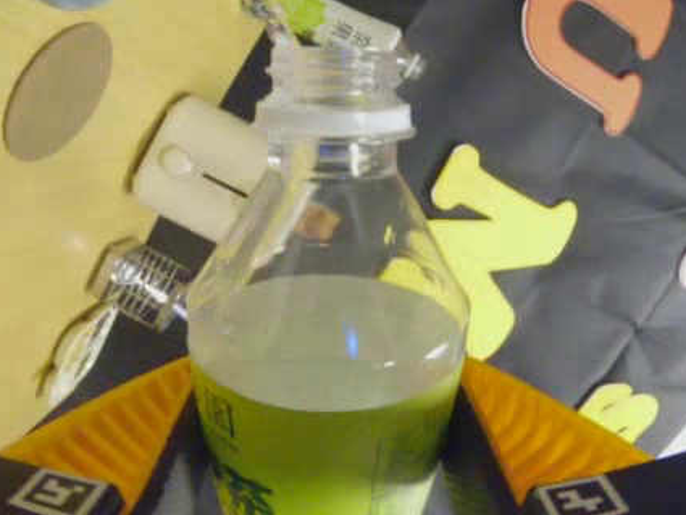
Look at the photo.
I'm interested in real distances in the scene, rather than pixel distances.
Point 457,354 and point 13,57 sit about 298mm from each other.
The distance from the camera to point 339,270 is 104mm.
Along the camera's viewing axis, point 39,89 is 281mm out.
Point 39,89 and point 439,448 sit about 323mm from each other.
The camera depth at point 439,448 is 124mm.
